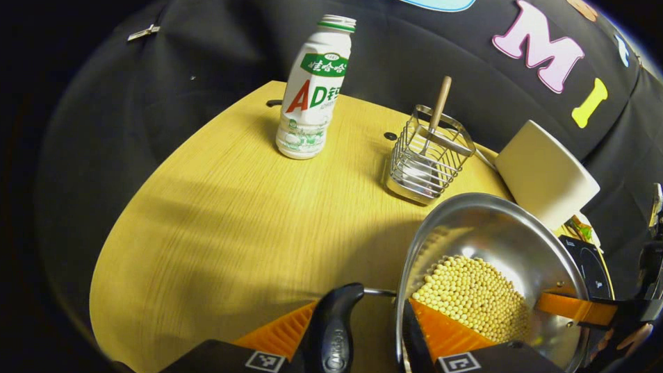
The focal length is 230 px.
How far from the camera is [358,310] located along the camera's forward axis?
14.6cm

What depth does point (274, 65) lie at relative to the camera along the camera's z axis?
47.5 cm

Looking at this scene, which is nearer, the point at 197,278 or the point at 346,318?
the point at 346,318

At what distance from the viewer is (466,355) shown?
0.157 feet

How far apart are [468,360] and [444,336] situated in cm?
2.8

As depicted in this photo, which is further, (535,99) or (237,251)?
(535,99)

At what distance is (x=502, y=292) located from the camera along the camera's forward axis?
167 millimetres

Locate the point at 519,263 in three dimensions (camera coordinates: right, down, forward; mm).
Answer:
(225, 104, 183)

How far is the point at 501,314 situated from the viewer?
0.471ft

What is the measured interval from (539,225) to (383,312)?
212mm

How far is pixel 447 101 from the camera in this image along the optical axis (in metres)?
0.507

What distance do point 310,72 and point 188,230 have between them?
197 millimetres

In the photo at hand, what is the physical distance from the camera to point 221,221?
17.9 cm

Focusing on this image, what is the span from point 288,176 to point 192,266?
146 mm

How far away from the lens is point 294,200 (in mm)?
220

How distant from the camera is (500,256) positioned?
193 mm

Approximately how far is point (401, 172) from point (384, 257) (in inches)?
4.57

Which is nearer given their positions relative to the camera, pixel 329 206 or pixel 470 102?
pixel 329 206

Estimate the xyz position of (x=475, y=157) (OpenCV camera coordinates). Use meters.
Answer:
(0.332, -0.086, 0.441)

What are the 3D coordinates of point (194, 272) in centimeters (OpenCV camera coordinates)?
(-11.0, 7.1, 13.7)

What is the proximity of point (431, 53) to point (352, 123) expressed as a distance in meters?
0.325

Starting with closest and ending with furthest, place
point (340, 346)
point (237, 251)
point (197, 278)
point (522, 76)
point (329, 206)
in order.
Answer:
point (340, 346), point (197, 278), point (237, 251), point (329, 206), point (522, 76)

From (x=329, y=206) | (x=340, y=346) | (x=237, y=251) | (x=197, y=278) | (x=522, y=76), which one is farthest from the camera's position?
(x=522, y=76)
